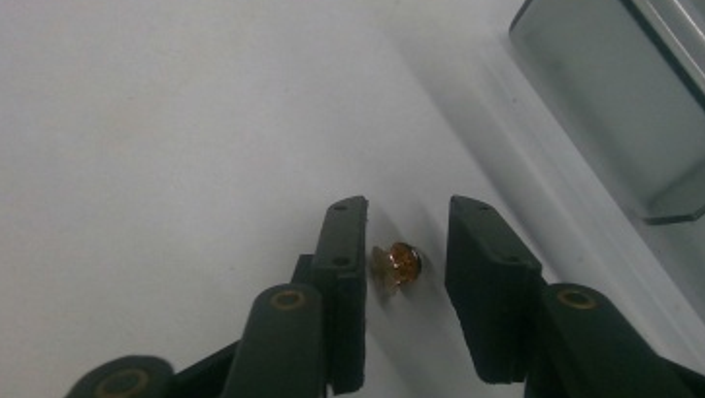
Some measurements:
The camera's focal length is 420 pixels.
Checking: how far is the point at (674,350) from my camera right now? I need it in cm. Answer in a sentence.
The range from the camera to the point at (674,350) is 11.1 centimetres.
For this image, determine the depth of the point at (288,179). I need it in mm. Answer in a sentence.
The camera is separated from the point at (288,179) by 113 millimetres.
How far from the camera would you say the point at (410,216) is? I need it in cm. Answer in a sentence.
The z-distance from the camera to the point at (410,216) is 11.3 centimetres.
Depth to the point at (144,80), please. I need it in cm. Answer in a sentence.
From the viewpoint of this photo, the point at (144,80) is 11.5 centimetres away.
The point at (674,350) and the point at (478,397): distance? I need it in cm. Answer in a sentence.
The straight-line distance between the point at (674,350) and the point at (478,397) is 5.6 centimetres.
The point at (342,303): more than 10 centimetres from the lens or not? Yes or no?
No
